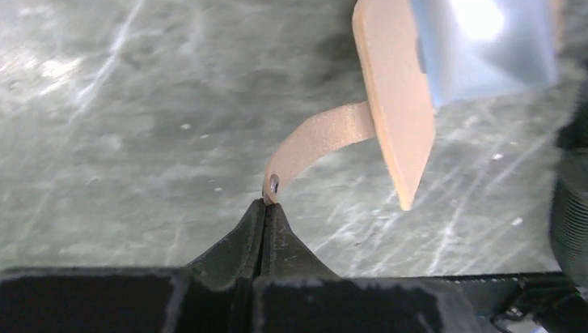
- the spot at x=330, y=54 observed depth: 18.0 centimeters
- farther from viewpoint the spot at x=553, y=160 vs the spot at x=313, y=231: the spot at x=553, y=160
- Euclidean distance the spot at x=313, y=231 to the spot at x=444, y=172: 10.8 centimeters
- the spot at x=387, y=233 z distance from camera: 28.1 centimeters
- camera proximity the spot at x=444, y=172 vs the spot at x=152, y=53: the spot at x=152, y=53
